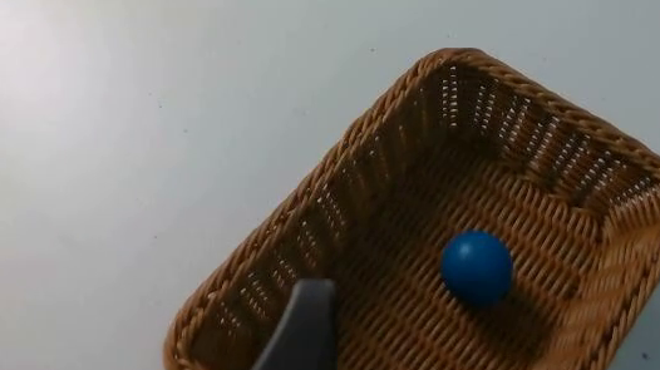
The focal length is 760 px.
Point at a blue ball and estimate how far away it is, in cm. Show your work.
Location: (477, 264)
Opposite edges: (477, 231), (477, 305)
Apparent size = 305 - 231 = 74 px
Physical size ≈ 4.5 cm
Depth = focal length × physical size / apparent size = 760 × 4.5 / 74 = 46.2 cm
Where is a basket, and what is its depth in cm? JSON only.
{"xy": [466, 146], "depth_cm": 55.9}
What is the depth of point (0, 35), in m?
0.628
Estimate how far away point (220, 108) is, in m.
0.588
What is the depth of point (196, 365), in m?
0.422
